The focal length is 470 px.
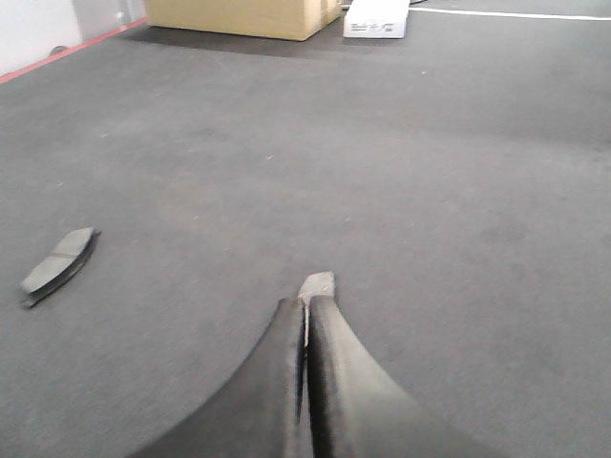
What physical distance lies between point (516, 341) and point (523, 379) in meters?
0.04

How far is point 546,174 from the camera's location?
0.61 metres

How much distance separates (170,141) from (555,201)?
533mm

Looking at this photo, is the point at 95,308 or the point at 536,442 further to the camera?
the point at 95,308

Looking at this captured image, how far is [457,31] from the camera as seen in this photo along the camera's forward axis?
1124 millimetres

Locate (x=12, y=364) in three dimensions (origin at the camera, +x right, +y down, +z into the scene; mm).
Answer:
(-249, 128, 404)

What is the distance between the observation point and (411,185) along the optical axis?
60.0 centimetres

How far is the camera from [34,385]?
1.271ft

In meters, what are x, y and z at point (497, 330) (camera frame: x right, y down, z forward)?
(0.167, 0.101, 0.411)

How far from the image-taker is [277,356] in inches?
3.41

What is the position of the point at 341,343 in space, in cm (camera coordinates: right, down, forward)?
(0.7, 2.6, 9.3)

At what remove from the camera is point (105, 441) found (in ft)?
1.14

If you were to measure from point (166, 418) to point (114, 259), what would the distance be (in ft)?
0.68

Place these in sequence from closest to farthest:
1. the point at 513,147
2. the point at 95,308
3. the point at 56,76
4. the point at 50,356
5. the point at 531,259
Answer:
the point at 50,356, the point at 95,308, the point at 531,259, the point at 513,147, the point at 56,76

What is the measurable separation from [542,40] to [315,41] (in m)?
0.50

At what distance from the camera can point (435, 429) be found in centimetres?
6.5

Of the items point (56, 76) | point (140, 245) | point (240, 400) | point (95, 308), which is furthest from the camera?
point (56, 76)

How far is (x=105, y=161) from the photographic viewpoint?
2.214ft

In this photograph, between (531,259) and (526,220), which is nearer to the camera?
(531,259)

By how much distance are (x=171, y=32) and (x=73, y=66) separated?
285 millimetres

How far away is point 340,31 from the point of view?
3.817ft

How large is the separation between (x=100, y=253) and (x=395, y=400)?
50.0 cm
